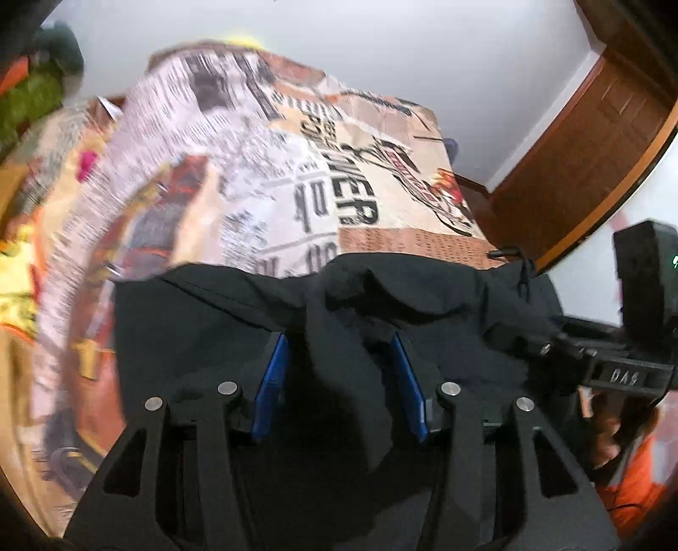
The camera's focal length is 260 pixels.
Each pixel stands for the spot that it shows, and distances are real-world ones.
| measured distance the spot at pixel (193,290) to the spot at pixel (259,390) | 5.4in |
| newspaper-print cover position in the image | (297,178) |
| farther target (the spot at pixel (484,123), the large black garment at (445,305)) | the spot at pixel (484,123) |
